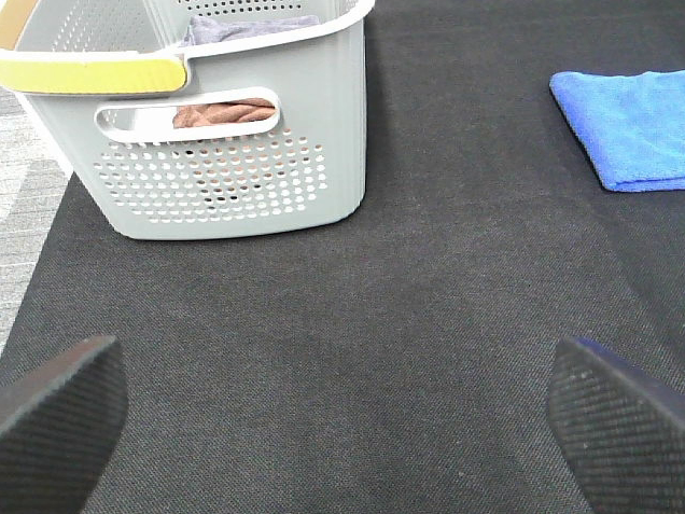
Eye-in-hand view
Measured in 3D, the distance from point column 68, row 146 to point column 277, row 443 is 0.233 meters.
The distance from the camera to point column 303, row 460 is 0.327 meters.
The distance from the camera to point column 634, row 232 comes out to 0.407 meters.
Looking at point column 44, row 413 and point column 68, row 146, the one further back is point column 68, row 146.
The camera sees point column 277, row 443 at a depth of 0.334 meters.
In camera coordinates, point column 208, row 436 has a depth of 0.340 meters.
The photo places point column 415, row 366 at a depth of 0.356 meters.
